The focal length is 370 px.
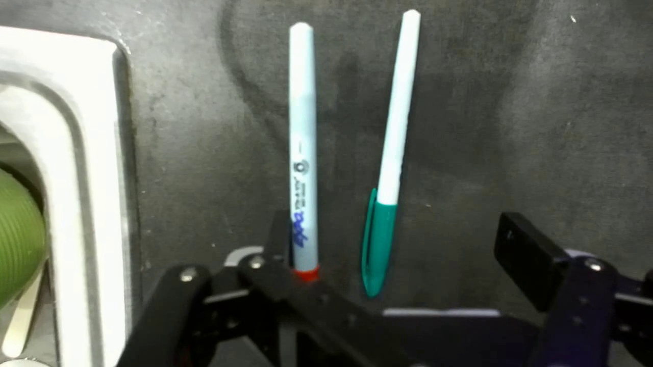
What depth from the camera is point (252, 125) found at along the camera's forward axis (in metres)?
0.187

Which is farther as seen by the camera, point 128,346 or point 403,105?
point 403,105

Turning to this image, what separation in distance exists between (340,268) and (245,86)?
107mm

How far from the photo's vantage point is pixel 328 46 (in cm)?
17.9

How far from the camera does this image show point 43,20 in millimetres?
173

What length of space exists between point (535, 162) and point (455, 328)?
0.138 meters

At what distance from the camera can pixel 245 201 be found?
7.71 inches

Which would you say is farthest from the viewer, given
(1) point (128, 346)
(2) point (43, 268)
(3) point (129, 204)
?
(2) point (43, 268)

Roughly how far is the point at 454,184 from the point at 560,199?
0.190ft

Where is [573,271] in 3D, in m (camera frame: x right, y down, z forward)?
(0.072, 0.026, 0.110)

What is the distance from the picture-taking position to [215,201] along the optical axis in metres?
0.196

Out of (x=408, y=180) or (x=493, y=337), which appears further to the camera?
(x=408, y=180)

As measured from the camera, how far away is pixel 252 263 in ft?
0.367

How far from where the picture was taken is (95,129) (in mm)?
184

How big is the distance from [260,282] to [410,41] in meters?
0.129

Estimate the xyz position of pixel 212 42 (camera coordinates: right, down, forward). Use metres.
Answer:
(-0.054, -0.067, 0.177)

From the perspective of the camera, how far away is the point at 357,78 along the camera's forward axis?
7.19 inches

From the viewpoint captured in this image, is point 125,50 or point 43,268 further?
point 43,268

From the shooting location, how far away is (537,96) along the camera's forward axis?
18.6 centimetres

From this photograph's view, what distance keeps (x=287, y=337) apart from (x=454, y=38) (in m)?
0.155

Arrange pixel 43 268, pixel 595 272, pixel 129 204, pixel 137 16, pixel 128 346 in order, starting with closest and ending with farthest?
pixel 128 346, pixel 595 272, pixel 137 16, pixel 129 204, pixel 43 268

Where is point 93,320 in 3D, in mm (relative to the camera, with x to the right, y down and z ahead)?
(-130, 77, 208)

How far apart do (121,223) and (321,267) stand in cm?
10.8
